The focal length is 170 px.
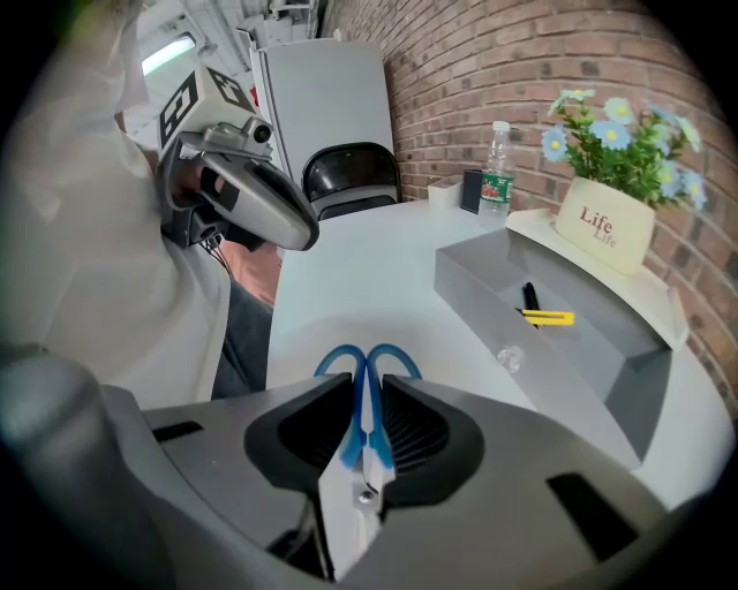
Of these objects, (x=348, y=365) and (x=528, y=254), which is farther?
(x=528, y=254)

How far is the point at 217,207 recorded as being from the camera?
3.73 inches

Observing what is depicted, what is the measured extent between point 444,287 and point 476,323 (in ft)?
0.179

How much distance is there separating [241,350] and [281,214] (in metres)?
0.171

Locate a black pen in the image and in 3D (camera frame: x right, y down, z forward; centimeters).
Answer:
(528, 297), at (18.2, 0.8, 15.9)

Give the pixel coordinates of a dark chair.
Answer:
(352, 178)

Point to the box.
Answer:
(484,281)

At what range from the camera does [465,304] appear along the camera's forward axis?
0.159 meters

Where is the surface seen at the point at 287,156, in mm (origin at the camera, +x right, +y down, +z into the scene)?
(-342, -560, 575)

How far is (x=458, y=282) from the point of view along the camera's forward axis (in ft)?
0.523

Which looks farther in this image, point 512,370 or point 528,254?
point 528,254

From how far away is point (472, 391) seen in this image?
117mm

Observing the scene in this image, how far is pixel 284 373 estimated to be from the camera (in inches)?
5.92

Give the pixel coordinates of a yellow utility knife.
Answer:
[551,318]

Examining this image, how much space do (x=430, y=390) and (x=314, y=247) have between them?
0.363 meters

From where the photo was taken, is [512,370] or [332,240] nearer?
[512,370]

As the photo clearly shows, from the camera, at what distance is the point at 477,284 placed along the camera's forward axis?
0.132 m

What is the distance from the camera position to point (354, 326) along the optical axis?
0.187 metres

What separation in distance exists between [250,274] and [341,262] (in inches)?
29.00

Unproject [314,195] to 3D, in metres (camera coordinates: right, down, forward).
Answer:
(-0.240, -0.410, 0.672)

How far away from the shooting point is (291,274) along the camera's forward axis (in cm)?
29.2
